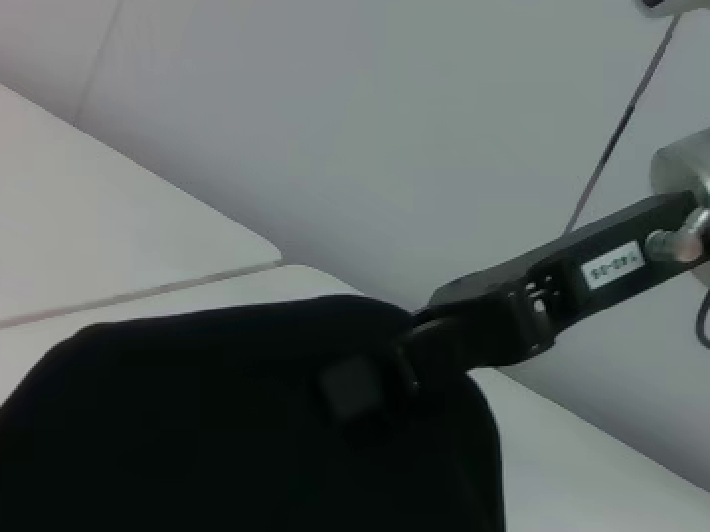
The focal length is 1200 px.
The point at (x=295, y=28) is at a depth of 0.870m.
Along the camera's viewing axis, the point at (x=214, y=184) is 0.910m out.
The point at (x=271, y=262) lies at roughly 0.830m from the camera.
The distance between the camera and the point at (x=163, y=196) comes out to 0.858m.
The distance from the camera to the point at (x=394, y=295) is 0.873m.
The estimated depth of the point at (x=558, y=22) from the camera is 0.805m.
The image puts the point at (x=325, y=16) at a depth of 0.861m.
